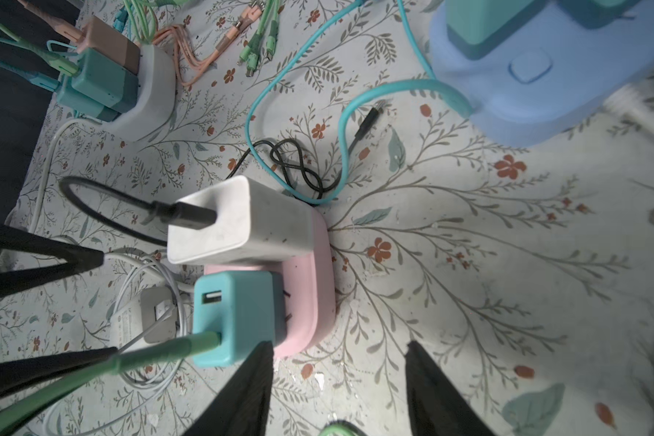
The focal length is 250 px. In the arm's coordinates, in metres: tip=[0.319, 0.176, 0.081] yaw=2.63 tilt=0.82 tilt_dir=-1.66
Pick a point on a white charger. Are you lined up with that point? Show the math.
White charger: at (244, 224)
Where the gripper would land, going straight down: (382, 326)
Error right in the picture ~ -0.036 m
Error up in the picture ~ 0.048 m
Picture right, in the arm's axes = (cos(yaw), sin(yaw)) = (cos(2.63), sin(2.63)) = (-0.872, 0.490)
Picture up, in the arm's axes = (-sin(yaw), cos(yaw)) = (-0.490, -0.872)
Move = error right * picture right + error up * picture up = -0.036 * (-0.872, 0.490) + 0.048 * (-0.490, -0.872) = (0.008, -0.059) m
Target = tip + move = (0.319, 0.176) + (0.008, -0.059) = (0.327, 0.117) m
Length of the move = sqrt(0.008**2 + (-0.059)**2) = 0.060 m
Lined up (within 0.02 m)? 0.060 >= 0.02, so no
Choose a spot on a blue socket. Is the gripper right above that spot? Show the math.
Blue socket: at (534, 83)
Where the gripper would land, going straight down: (382, 326)
Error right in the picture ~ 0.091 m
Error up in the picture ~ 0.114 m
Picture right, in the arm's axes = (cos(yaw), sin(yaw)) = (cos(2.63), sin(2.63)) = (-0.872, 0.490)
Picture up, in the arm's axes = (-sin(yaw), cos(yaw)) = (-0.490, -0.872)
Move = error right * picture right + error up * picture up = 0.091 * (-0.872, 0.490) + 0.114 * (-0.490, -0.872) = (-0.135, -0.055) m
Target = tip + move = (0.319, 0.176) + (-0.135, -0.055) = (0.184, 0.121) m
Length of the move = sqrt((-0.135)**2 + (-0.055)**2) = 0.146 m
Lined up (within 0.02 m)? 0.146 >= 0.02, so no
